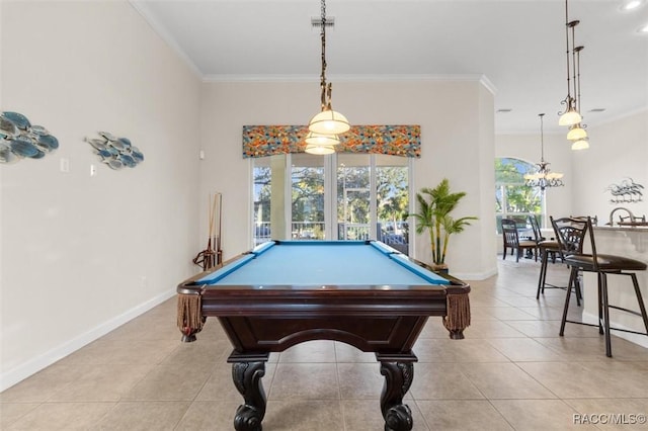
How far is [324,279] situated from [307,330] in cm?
25

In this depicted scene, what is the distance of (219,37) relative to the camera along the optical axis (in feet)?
13.1

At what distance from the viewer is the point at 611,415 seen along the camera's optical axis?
5.49ft

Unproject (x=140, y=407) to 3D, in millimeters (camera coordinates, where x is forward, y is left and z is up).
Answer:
(1769, 1059, -1106)

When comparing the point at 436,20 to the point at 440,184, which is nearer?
the point at 436,20

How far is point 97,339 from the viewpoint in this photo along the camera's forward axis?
271 cm

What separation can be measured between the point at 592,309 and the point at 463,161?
285 centimetres

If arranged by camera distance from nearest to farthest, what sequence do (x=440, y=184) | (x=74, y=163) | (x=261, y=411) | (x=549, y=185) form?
(x=261, y=411) → (x=74, y=163) → (x=440, y=184) → (x=549, y=185)

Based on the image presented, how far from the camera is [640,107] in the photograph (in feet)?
21.9

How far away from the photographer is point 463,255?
513 cm

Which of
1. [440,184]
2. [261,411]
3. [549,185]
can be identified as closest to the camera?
[261,411]

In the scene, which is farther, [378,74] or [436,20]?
[378,74]

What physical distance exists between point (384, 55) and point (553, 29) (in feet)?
6.88

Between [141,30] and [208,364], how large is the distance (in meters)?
3.59

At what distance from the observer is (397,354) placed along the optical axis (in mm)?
1441

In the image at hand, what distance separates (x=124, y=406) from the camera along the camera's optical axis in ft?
5.82

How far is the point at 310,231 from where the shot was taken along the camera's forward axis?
5.27 metres

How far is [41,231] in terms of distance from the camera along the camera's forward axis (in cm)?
221

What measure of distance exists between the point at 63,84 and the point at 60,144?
476 mm

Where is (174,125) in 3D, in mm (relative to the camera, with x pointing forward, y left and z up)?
(4176, 2033, 1220)

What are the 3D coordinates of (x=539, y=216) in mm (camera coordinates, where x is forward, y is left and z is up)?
(8523, -5977, -14)

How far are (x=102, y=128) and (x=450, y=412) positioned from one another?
11.6 feet

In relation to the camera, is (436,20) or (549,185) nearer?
(436,20)
